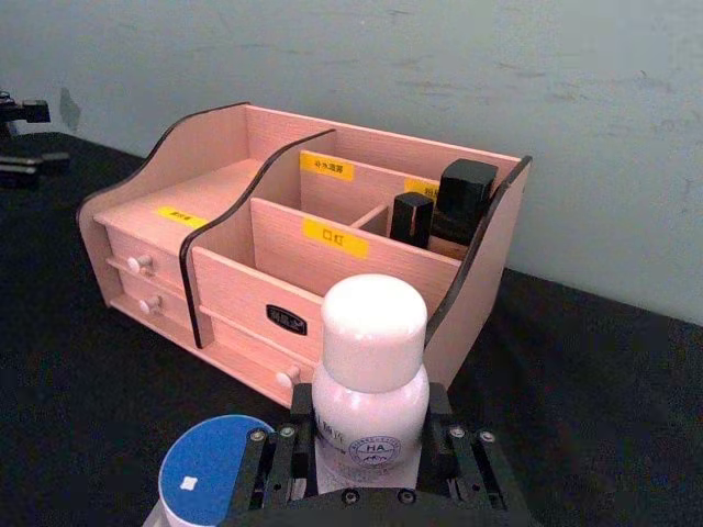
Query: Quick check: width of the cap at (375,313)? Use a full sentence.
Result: The breadth of the cap at (375,313) is about 3.0 centimetres.
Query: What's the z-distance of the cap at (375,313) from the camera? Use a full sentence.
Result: Measured from the camera, the cap at (375,313) is 12.7 centimetres away.
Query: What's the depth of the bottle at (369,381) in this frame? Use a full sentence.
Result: Seen from the camera, the bottle at (369,381) lies at a depth of 13.0 centimetres.
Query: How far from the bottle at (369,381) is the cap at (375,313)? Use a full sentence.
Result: Measured in 3D, the distance from the cap at (375,313) to the bottle at (369,381) is 2.1 centimetres.
